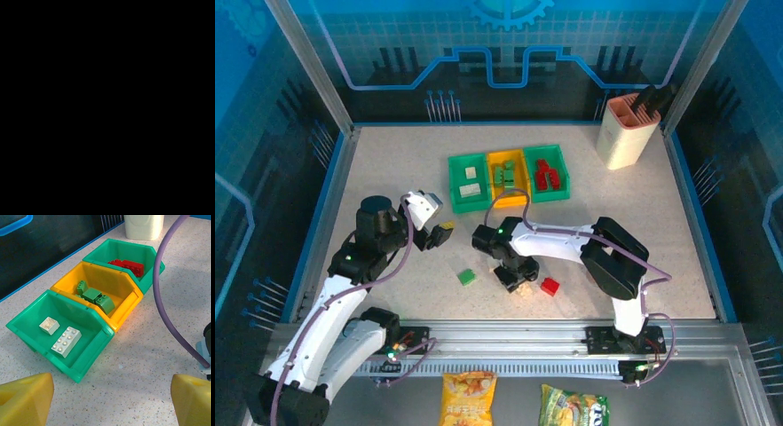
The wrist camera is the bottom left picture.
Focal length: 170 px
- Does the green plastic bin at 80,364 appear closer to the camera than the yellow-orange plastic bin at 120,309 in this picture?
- Yes.
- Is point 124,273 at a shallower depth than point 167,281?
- Yes.
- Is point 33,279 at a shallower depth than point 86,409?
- No.
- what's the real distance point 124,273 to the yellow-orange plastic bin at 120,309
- A string stretched from point 124,273 to the yellow-orange plastic bin at 120,309 would measure 3.4 inches.
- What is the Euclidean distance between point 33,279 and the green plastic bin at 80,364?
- In the real scene, point 33,279 and the green plastic bin at 80,364 are separated by 15.7 inches, point to point.
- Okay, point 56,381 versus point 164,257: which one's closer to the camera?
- Between point 164,257 and point 56,381, the nearer to the camera turns out to be point 56,381.
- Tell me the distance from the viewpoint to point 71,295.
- Along the camera's viewing axis, point 71,295 is 14.4 inches out.
